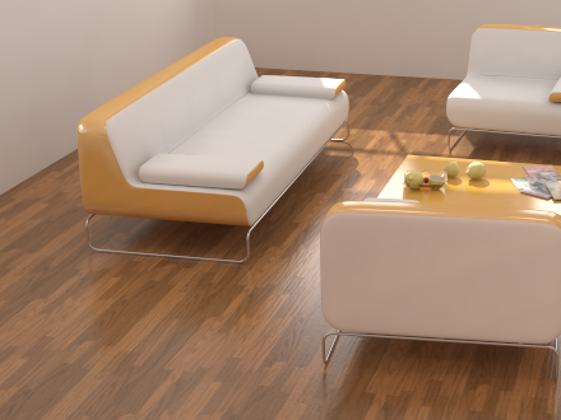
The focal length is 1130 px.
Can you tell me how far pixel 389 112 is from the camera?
7767mm

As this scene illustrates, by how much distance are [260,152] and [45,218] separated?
3.87 ft

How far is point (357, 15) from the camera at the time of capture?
8.68 m

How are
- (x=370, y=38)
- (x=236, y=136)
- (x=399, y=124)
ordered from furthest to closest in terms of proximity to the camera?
(x=370, y=38), (x=399, y=124), (x=236, y=136)

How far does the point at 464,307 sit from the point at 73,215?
2.61 meters

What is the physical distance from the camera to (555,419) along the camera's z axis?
3.95 meters

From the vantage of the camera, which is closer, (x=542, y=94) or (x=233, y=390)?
(x=233, y=390)

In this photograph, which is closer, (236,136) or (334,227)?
(334,227)

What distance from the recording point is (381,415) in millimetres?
4039

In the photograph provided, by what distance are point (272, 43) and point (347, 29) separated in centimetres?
63

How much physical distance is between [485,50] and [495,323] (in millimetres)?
3445

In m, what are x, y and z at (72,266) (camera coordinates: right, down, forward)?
(-0.96, 0.26, 5.42)

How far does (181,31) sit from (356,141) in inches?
79.7

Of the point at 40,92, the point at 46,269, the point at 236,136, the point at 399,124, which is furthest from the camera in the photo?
the point at 399,124

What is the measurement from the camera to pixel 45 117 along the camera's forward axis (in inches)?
267

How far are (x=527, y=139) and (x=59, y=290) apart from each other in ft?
10.8

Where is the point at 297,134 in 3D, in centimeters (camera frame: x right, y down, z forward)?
(10, -41, 612)

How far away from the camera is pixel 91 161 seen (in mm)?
5405

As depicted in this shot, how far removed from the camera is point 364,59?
346 inches

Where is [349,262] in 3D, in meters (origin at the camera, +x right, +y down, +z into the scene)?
(0.26, 0.20, 4.18)

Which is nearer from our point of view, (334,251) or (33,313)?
(334,251)

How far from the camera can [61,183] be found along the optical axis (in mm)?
6542

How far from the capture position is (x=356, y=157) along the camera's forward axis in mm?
6848
